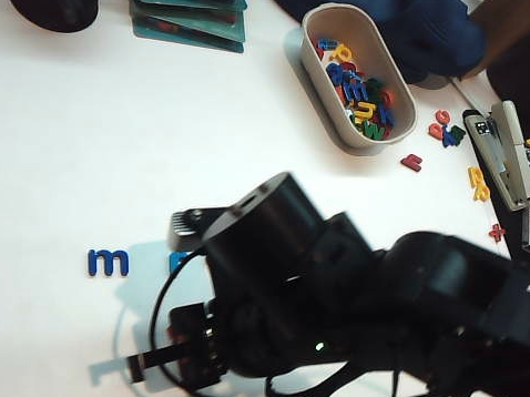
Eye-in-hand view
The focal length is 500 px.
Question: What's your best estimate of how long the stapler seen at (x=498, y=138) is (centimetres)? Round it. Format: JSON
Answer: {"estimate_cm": 15}

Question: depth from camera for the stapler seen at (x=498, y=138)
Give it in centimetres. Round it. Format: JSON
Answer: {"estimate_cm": 77}

